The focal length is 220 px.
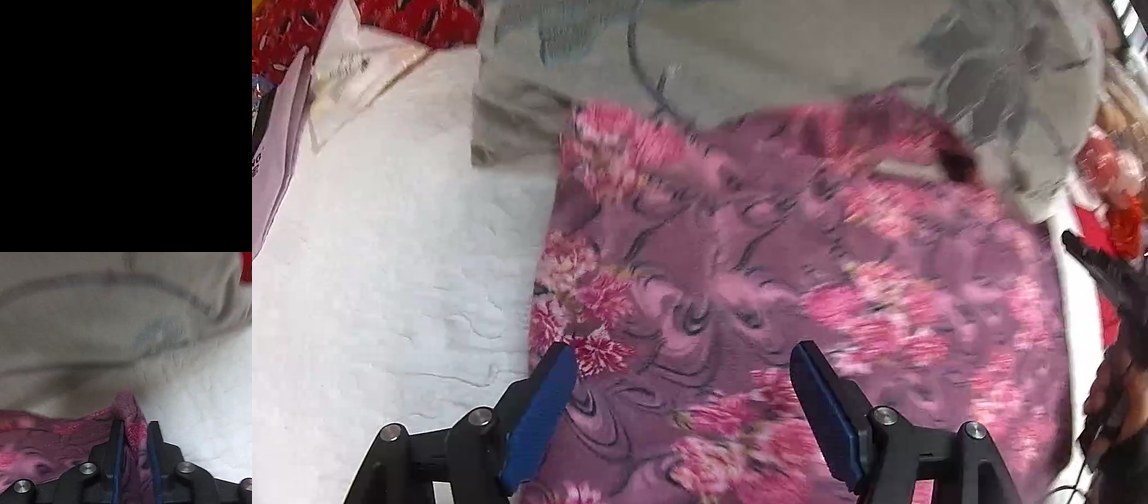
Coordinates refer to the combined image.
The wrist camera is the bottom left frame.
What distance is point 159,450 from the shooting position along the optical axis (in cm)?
9.0

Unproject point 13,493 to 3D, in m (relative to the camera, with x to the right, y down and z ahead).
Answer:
(-0.040, 0.042, 0.062)

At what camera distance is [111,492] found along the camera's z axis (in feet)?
0.222

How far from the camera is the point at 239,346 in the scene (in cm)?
17.2

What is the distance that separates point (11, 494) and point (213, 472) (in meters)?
0.114

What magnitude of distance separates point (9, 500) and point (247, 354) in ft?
0.624

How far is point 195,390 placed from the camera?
6.20 inches

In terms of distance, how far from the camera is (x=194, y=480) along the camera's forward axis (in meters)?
0.069

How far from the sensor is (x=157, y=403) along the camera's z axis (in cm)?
16.0

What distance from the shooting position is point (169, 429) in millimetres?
145

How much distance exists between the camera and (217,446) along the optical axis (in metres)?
0.128

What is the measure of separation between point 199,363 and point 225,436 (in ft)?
0.219

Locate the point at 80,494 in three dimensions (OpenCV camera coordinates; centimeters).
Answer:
(-1.5, 3.9, 6.4)

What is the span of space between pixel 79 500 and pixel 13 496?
24 mm

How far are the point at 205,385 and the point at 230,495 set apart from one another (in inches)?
4.08

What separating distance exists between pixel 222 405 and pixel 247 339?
0.075 m

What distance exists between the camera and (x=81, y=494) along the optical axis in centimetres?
6.4

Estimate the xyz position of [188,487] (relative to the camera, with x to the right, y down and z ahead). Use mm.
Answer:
(22, 40, 69)
